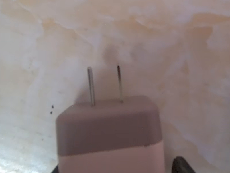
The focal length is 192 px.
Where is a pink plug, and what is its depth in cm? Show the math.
Location: (112, 163)
Opposite edges: (57, 157), (163, 150)
Size in pixels = √((163 - 57)² + (157 - 150)²) = 106 px
True size ≈ 4.0 cm
Distance = focal length × true size / size in pixels = 192 × 4.0 / 106 = 7.2 cm
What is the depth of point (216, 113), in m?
0.100
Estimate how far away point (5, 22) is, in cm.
9.4
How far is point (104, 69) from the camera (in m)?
0.097
